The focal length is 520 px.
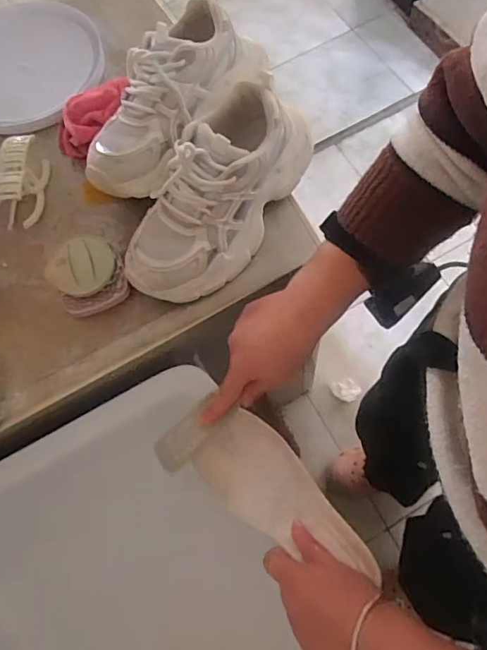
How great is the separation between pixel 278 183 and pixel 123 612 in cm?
50.5

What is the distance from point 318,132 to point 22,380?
130.9 centimetres

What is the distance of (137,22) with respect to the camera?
730 millimetres

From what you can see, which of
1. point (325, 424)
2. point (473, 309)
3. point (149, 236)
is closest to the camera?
point (473, 309)

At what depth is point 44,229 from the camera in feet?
2.045

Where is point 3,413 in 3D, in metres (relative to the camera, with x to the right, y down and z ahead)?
(-0.246, 0.085, 0.556)

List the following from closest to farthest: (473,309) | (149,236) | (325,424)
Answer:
(473,309) → (149,236) → (325,424)

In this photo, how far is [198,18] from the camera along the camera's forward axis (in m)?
0.577

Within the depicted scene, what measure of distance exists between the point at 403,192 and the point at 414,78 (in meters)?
1.444

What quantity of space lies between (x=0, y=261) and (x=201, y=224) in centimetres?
25.6

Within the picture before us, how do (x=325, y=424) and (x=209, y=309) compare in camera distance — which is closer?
(x=209, y=309)

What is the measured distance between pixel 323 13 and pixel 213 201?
153.3cm

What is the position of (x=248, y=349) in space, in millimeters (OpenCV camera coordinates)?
(6, 18, 481)

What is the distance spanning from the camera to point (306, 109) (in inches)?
61.86

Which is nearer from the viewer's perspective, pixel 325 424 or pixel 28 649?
pixel 28 649

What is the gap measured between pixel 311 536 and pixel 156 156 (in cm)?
40.8

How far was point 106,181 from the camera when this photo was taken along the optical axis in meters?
0.549

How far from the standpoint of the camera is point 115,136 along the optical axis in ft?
1.799

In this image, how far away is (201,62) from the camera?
53.6cm

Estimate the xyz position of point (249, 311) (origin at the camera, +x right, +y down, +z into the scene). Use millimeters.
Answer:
(8, -18, 512)

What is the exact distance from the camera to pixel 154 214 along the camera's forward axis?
1.787 ft

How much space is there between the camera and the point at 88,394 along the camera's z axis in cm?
57.1

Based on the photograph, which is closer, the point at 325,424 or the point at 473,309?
the point at 473,309
